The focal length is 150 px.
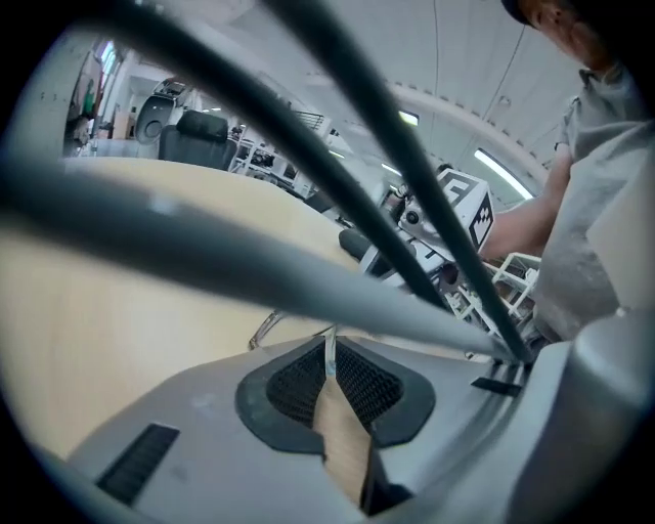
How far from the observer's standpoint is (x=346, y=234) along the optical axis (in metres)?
0.41
